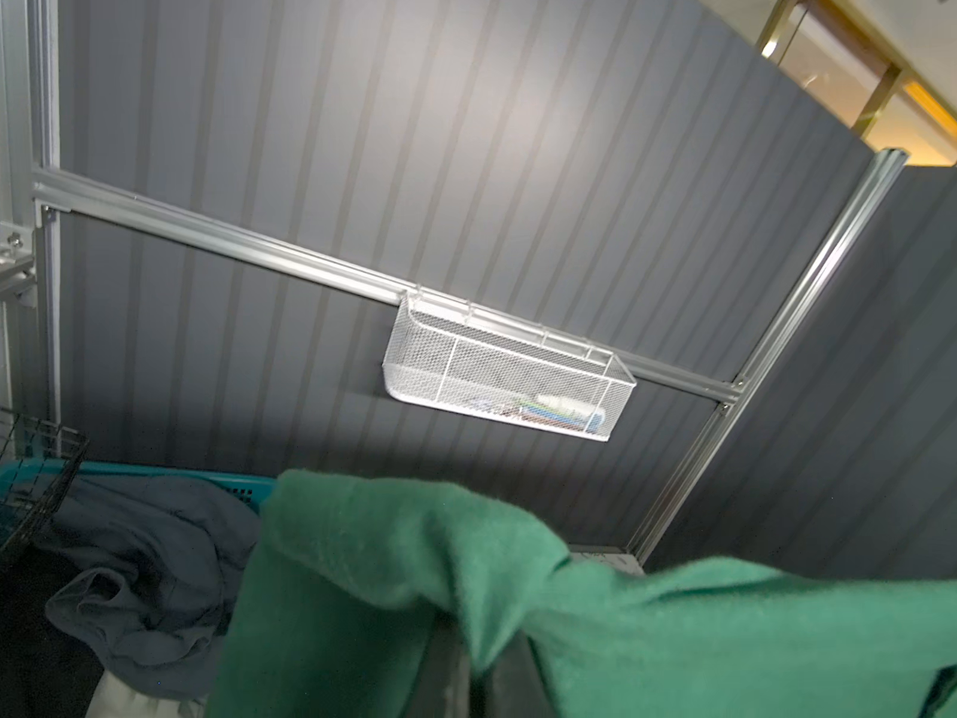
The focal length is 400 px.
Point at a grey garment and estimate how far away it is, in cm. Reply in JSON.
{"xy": [159, 537], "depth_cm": 53.1}
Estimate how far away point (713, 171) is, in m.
0.66
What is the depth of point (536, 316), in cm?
69.6
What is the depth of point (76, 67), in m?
0.42
